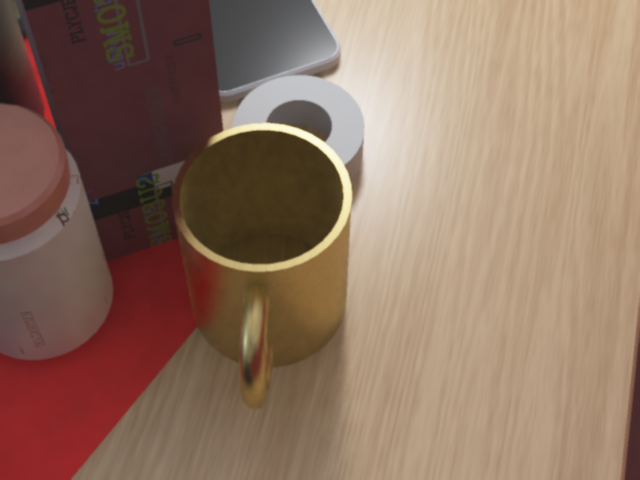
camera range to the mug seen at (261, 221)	50.9 cm
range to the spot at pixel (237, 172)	47.3 cm
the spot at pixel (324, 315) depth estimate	46.7 cm
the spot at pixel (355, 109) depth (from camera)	53.9 cm
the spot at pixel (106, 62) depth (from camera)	40.9 cm
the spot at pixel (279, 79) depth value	54.9 cm
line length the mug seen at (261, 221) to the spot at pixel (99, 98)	11.3 cm
